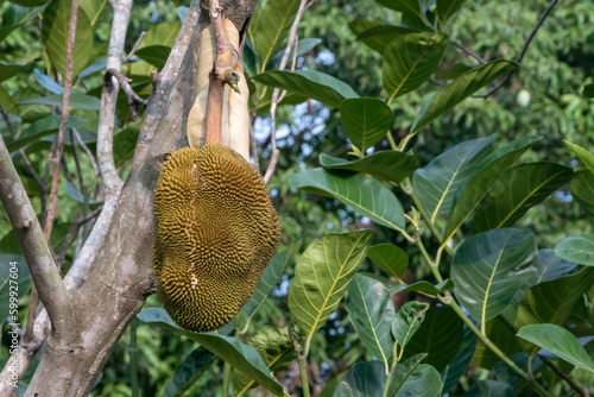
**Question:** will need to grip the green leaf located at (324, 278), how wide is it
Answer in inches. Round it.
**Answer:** About 4 in.

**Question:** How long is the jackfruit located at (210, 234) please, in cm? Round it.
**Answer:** About 27 cm.

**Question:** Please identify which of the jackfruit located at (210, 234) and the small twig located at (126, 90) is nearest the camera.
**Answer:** The jackfruit.

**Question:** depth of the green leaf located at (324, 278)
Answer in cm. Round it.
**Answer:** About 162 cm.

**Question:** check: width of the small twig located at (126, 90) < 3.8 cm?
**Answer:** Yes.

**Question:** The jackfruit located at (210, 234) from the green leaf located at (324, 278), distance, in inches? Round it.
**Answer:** About 12 in.

